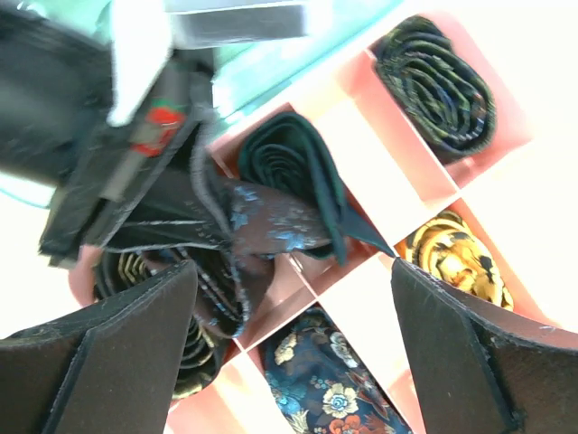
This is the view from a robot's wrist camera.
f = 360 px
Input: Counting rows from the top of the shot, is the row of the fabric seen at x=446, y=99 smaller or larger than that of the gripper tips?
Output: smaller
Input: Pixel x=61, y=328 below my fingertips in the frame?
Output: yes
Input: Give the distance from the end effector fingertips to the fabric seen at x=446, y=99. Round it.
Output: 7 in
